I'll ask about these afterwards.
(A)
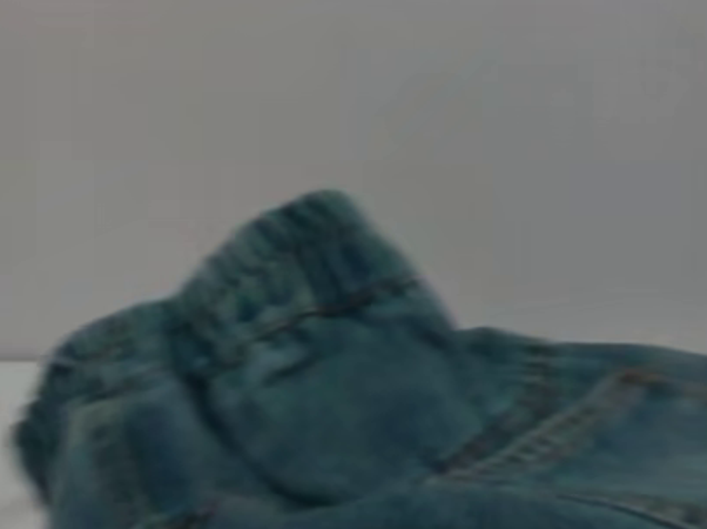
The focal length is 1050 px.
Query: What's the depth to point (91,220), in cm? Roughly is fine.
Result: About 59 centimeters.
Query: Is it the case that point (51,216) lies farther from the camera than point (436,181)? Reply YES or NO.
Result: YES.
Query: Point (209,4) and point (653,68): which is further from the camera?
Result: Point (209,4).
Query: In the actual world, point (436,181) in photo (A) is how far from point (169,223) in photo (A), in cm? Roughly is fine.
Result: About 16 centimeters.
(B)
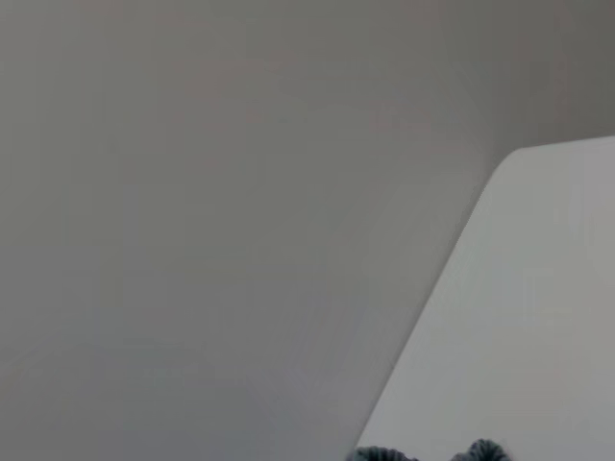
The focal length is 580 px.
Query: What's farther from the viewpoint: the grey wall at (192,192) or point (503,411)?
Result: The grey wall at (192,192).
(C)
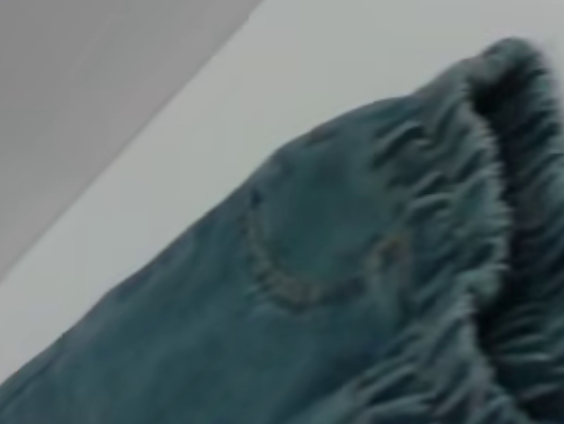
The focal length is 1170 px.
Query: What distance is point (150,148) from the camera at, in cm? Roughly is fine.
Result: About 56 centimeters.
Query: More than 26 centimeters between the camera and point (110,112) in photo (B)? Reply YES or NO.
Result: YES.
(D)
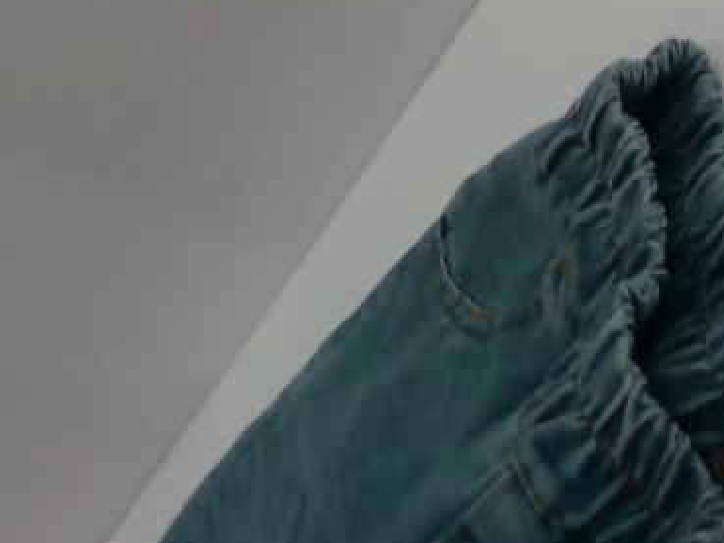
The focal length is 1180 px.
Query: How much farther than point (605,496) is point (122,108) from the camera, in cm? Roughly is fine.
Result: About 27 centimeters.
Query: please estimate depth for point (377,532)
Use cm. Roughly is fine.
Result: About 40 centimeters.
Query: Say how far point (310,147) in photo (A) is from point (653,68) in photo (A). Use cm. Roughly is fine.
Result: About 17 centimeters.
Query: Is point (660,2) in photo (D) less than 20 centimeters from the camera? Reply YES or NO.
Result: NO.
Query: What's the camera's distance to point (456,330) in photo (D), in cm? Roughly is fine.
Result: About 39 centimeters.
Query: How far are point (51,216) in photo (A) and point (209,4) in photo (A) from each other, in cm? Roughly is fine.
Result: About 18 centimeters.
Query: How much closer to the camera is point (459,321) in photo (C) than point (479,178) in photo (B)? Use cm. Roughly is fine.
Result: 22 centimeters.
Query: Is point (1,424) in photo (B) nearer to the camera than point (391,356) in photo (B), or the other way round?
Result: Point (1,424) in photo (B).
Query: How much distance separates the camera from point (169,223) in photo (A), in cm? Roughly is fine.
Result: About 56 centimeters.
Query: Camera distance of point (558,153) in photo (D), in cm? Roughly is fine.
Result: About 33 centimeters.
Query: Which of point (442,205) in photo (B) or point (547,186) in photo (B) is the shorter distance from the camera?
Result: Point (547,186) in photo (B).
